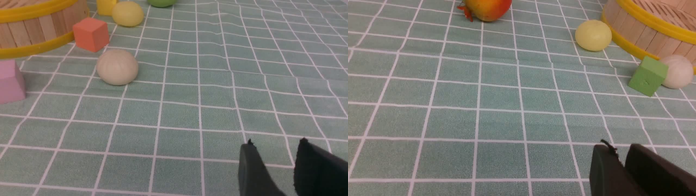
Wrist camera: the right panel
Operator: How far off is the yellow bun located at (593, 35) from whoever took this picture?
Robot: Roughly 368mm.
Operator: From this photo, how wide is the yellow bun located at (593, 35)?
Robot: Just about 56mm.
